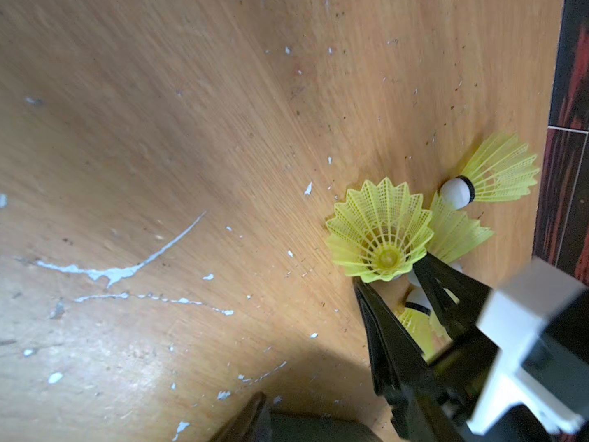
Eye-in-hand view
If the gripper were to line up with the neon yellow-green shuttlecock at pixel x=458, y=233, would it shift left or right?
right
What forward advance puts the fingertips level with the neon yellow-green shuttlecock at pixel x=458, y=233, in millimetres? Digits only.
165
